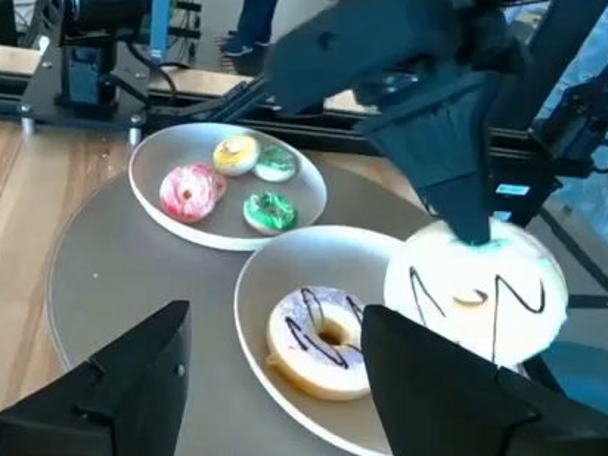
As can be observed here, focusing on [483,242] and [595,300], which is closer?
[483,242]

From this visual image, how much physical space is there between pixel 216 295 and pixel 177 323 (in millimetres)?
290

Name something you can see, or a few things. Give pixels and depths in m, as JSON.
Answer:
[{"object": "larger plate", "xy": [256, 294], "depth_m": 0.348}, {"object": "chocolate-striped donut", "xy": [318, 341], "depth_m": 0.314}]

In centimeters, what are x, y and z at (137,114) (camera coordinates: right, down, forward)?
(-18.4, -12.6, 51.5)

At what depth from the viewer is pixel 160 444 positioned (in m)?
0.07

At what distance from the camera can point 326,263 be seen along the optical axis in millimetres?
414

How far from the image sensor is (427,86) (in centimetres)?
22.3

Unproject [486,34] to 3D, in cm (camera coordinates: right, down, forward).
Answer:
(8.1, -8.7, 23.0)

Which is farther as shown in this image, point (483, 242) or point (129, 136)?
point (129, 136)

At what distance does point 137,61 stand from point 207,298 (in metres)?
0.35

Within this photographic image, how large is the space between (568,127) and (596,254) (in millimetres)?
2263

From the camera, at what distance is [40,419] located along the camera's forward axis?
0.173ft

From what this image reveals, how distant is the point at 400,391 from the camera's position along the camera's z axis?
9.0 cm

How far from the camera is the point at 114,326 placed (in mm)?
323

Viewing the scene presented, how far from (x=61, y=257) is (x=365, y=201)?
0.33 m

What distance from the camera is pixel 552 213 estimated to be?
2909 mm

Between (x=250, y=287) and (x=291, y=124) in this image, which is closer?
(x=250, y=287)

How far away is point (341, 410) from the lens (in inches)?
11.90
